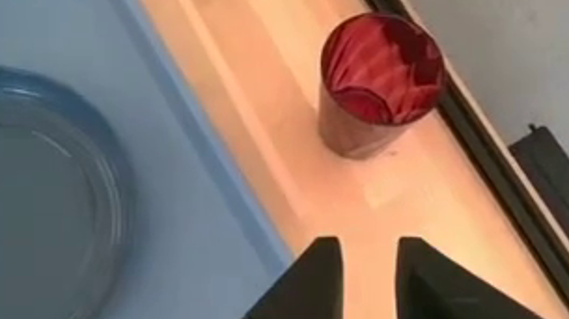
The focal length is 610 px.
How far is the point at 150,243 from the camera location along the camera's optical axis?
50.0 centimetres

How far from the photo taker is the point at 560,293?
1.671 ft

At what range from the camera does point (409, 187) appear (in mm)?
533

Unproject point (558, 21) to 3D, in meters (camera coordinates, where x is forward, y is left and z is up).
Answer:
(1.566, -0.723, 0.363)

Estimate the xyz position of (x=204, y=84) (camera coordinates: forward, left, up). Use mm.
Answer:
(548, 72, 67)

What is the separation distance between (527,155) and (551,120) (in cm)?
62.9

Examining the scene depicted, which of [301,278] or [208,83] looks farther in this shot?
[208,83]

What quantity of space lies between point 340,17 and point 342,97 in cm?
10.4

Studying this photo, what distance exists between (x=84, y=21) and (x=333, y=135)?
0.25m

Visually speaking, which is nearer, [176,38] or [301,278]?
[301,278]

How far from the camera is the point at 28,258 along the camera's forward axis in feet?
1.60

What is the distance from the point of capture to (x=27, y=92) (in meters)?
0.52

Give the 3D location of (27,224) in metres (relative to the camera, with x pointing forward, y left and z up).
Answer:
(0.496, 0.210, -0.053)

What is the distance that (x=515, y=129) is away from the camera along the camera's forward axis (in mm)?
1455

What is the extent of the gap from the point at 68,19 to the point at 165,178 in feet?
0.59

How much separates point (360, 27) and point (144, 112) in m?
0.20

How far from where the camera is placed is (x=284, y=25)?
0.57 m

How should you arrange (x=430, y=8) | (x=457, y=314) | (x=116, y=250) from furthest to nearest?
(x=430, y=8) > (x=116, y=250) > (x=457, y=314)

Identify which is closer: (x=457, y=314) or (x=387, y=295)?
(x=457, y=314)

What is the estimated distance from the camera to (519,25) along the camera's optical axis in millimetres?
1551

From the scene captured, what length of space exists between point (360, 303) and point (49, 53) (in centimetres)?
35.2

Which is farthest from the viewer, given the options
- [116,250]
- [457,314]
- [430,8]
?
[430,8]

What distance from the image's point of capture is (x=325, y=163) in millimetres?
534
